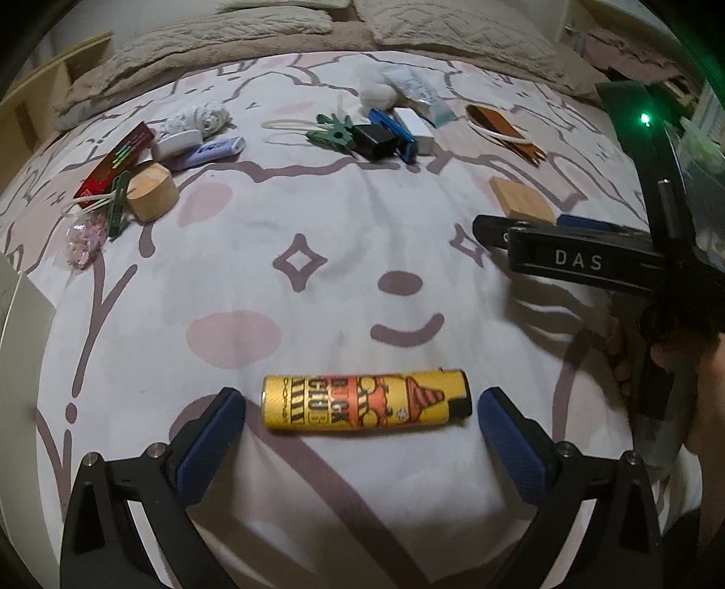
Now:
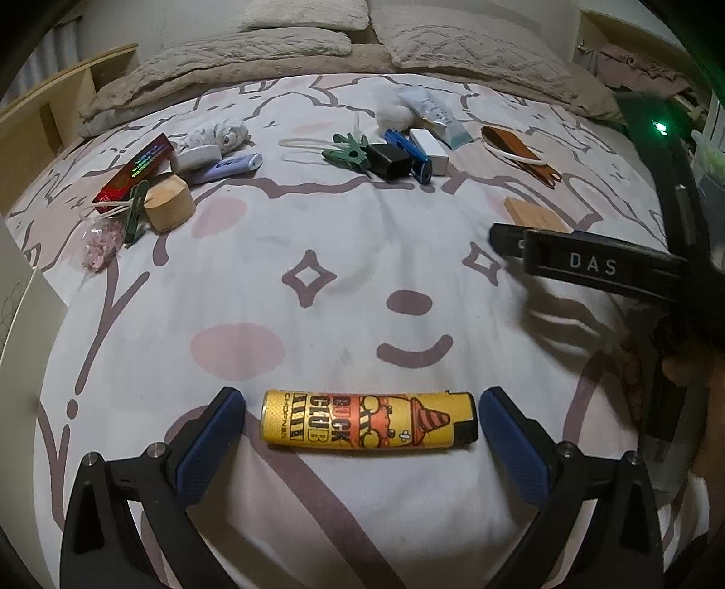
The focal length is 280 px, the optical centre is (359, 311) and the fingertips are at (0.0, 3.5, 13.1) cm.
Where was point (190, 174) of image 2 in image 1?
[171, 161]
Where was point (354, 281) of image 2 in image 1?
[345, 263]
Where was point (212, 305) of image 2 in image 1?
[205, 294]
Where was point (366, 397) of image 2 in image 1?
[362, 378]
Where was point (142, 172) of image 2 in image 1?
[123, 162]
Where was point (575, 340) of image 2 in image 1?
[561, 322]
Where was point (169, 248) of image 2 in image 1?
[155, 238]
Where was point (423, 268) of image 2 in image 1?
[412, 249]
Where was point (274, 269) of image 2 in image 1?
[265, 254]
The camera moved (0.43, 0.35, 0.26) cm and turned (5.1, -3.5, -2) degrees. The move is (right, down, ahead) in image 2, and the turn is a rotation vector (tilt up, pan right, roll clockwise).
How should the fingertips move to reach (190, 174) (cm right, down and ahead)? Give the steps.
In image 1: (171, 161)
Lens distortion: too large to triangulate
Estimated depth ≈ 20.2 cm
Right of the camera ≈ -15.8 cm
Down from the camera ≈ -12.7 cm
From the fingertips = (right, down, depth) - fingertips = (-15.8, -12.7, 20.2) - (0.0, 3.5, 13.1) = (-15.8, -16.2, 7.1) cm
Is that point where the fingertips would close? no
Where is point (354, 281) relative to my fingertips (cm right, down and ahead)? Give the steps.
In image 1: (345, 263)
Lens distortion: small
Corrected for the turn = (345, 263) rotated by (-5.1, 3.5, 2) degrees = (363, 288)
Shift in x = 363 - 354 = 9 px, too small to triangulate
Estimated depth ≈ 13.6 cm
Right of the camera = (x - centre x) × depth / focal length = (354 - 359) × 13.6 / 280 = -0.2 cm
Down from the camera = (y - centre y) × depth / focal length = (281 - 311) × 13.6 / 280 = -1.5 cm
From the fingertips = (right, down, depth) - fingertips = (-0.2, -1.5, 13.6) - (0.0, 3.5, 13.1) = (-0.2, -5.0, 0.5) cm
Is that point where the fingertips would close? no
